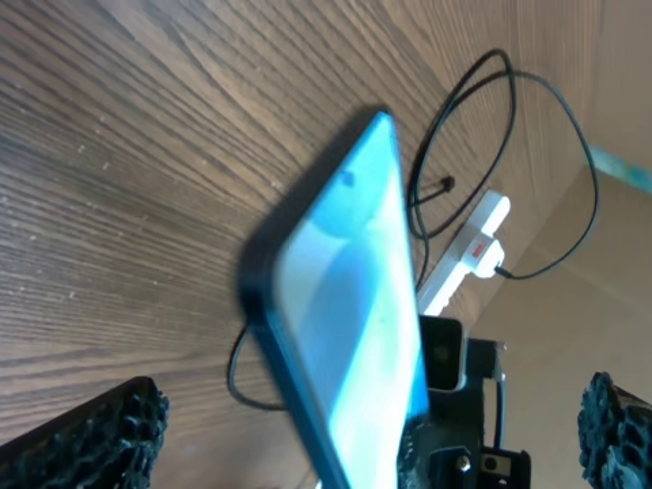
Viewed through the wrist-mounted camera, the phone @ column 326, row 287 is displaced vertically from the gripper's boresight by 0.025 m up.
The side-to-side move that centers the gripper on the phone @ column 326, row 287 is 0.009 m to the left.
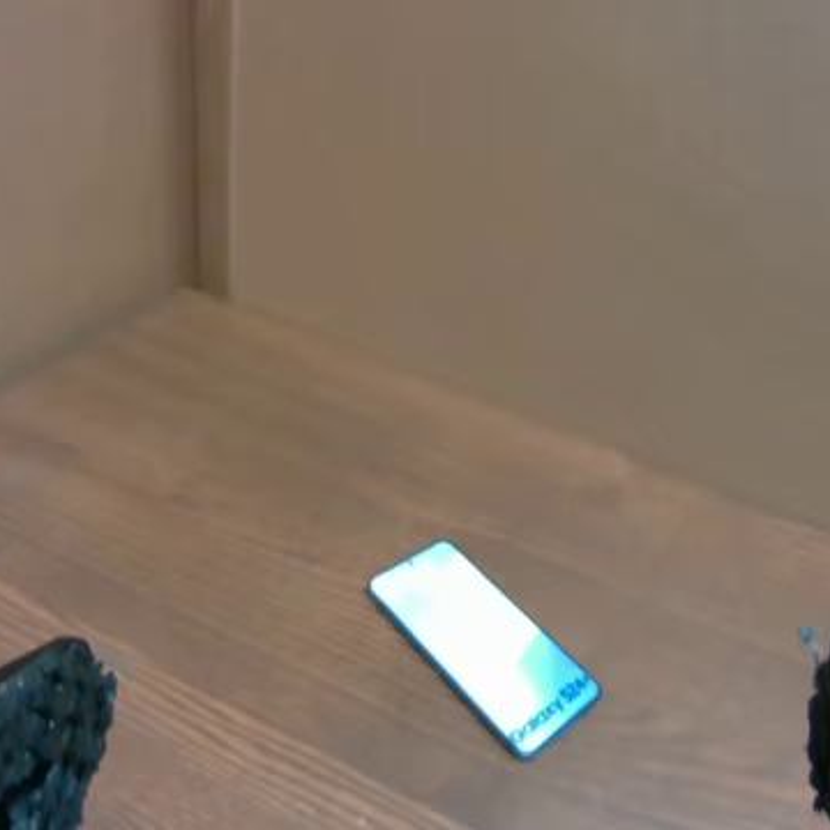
Viewed through the wrist-mounted camera, the phone @ column 526, row 688 is displaced vertically from the gripper's boresight by 0.290 m down.
The side-to-side move that centers the gripper on the phone @ column 526, row 688 is 0.036 m to the right.
